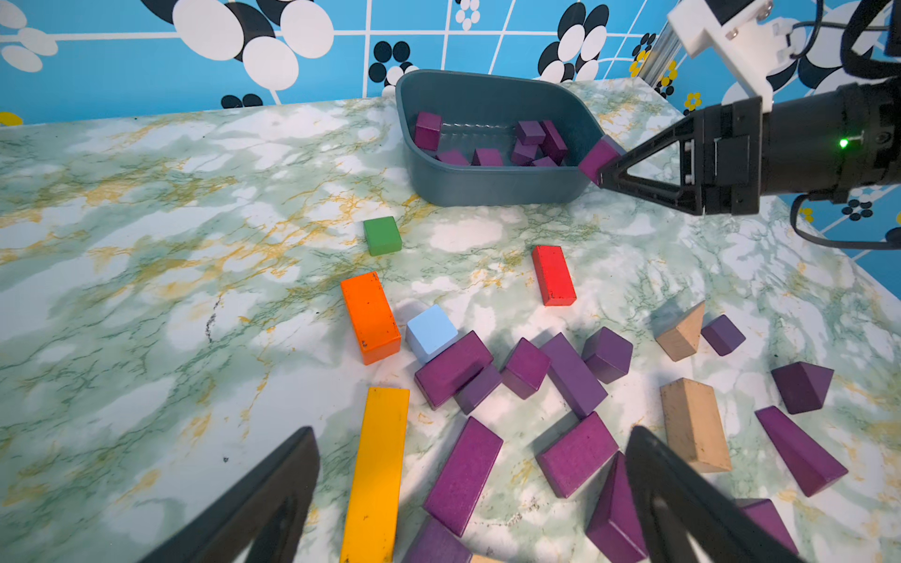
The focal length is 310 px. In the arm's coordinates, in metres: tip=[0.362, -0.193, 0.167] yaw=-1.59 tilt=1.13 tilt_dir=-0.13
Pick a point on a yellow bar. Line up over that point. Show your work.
Yellow bar: pixel (377, 476)
Spot straight below the gripper: (417, 485)
Error right in the picture ≈ -0.027 m
Error up in the picture ≈ 0.002 m
Picture right, in the arm's axes = (cos(yaw), sin(yaw)) = (cos(-1.59), sin(-1.59)) = (-0.019, -1.000)
Picture up, in the arm's axes = (-sin(yaw), cos(yaw)) = (1.000, -0.019)
Move = error right × picture right + error up × picture up = -0.027 × (-0.019, -1.000) + 0.002 × (1.000, -0.019) = (0.003, 0.027) m
Target = tip + move = (0.362, -0.193) + (0.003, 0.027) = (0.365, -0.166) m
Length of the move = √(0.003² + 0.027²) = 0.027 m
Lined up before the move (within 0.02 m)? 0.027 ≥ 0.02, so no
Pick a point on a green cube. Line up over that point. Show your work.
Green cube: pixel (382, 235)
Spot straight below the gripper: (417, 485)
Error right in the picture ≈ -0.052 m
Error up in the picture ≈ 0.185 m
Picture right, in the arm's axes = (cos(yaw), sin(yaw)) = (cos(-1.59), sin(-1.59)) = (-0.019, -1.000)
Picture up, in the arm's axes = (-sin(yaw), cos(yaw)) = (1.000, -0.019)
Move = error right × picture right + error up × picture up = -0.052 × (-0.019, -1.000) + 0.185 × (1.000, -0.019) = (0.186, 0.048) m
Target = tip + move = (0.362, -0.193) + (0.186, 0.048) = (0.548, -0.145) m
Length of the move = √(0.186² + 0.048²) = 0.192 m
Lined up before the move (within 0.02 m)? 0.192 ≥ 0.02, so no
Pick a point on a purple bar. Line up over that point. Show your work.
Purple bar: pixel (462, 474)
Spot straight below the gripper: (417, 485)
Error right in the picture ≈ 0.029 m
Error up in the picture ≈ 0.005 m
Picture right, in the arm's axes = (cos(yaw), sin(yaw)) = (cos(-1.59), sin(-1.59)) = (-0.019, -1.000)
Picture up, in the arm's axes = (-sin(yaw), cos(yaw)) = (1.000, -0.019)
Move = error right × picture right + error up × picture up = 0.029 × (-0.019, -1.000) + 0.005 × (1.000, -0.019) = (0.004, -0.029) m
Target = tip + move = (0.362, -0.193) + (0.004, -0.029) = (0.366, -0.222) m
Length of the move = √(0.004² + (-0.029)²) = 0.029 m
Lined up before the move (within 0.02 m)? 0.029 ≥ 0.02, so no
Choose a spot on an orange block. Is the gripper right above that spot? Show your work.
Orange block: pixel (371, 315)
Spot straight below the gripper: (417, 485)
Error right in the picture ≈ -0.047 m
Error up in the picture ≈ 0.098 m
Picture right, in the arm's axes = (cos(yaw), sin(yaw)) = (cos(-1.59), sin(-1.59)) = (-0.019, -1.000)
Picture up, in the arm's axes = (-sin(yaw), cos(yaw)) = (1.000, -0.019)
Move = error right × picture right + error up × picture up = -0.047 × (-0.019, -1.000) + 0.098 × (1.000, -0.019) = (0.099, 0.045) m
Target = tip + move = (0.362, -0.193) + (0.099, 0.045) = (0.461, -0.148) m
Length of the move = √(0.099² + 0.045²) = 0.109 m
Lined up (within 0.02 m)? 0.109 ≥ 0.02, so no
